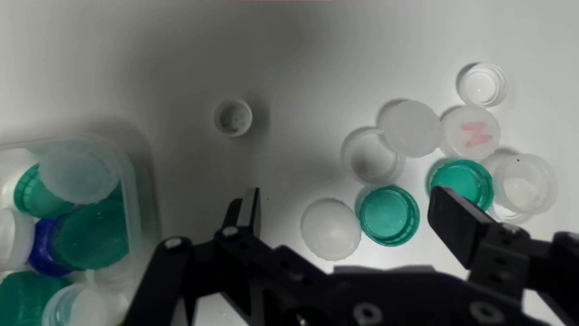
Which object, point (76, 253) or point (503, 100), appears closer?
point (76, 253)

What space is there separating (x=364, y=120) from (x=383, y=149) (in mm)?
25

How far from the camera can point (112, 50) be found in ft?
0.740

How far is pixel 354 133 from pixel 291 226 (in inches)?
3.17

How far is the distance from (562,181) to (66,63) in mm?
367

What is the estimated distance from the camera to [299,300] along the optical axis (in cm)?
7.7

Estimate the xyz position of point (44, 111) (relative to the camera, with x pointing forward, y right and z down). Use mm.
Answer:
(222, -172, -37)

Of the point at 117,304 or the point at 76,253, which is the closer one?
the point at 76,253

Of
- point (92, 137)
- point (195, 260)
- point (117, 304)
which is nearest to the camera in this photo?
point (195, 260)

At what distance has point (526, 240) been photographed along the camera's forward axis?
109 mm

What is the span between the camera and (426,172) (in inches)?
8.76

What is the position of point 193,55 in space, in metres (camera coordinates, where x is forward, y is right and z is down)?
(0.226, -0.067, -0.078)

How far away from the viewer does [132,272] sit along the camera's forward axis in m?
0.171

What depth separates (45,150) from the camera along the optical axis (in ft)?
0.721

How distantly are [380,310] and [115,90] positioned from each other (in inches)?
8.96

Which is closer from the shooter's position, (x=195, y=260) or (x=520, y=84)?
(x=195, y=260)

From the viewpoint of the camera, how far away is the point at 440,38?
228mm

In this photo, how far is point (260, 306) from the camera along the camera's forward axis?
0.308 feet

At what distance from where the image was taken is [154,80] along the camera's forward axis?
0.737 feet

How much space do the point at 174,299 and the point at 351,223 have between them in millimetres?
156

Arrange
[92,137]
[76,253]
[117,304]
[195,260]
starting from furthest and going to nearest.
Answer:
1. [92,137]
2. [117,304]
3. [76,253]
4. [195,260]

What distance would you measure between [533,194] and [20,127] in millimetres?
363

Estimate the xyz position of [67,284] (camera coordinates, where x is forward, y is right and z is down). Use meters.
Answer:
(0.206, -0.145, 0.081)
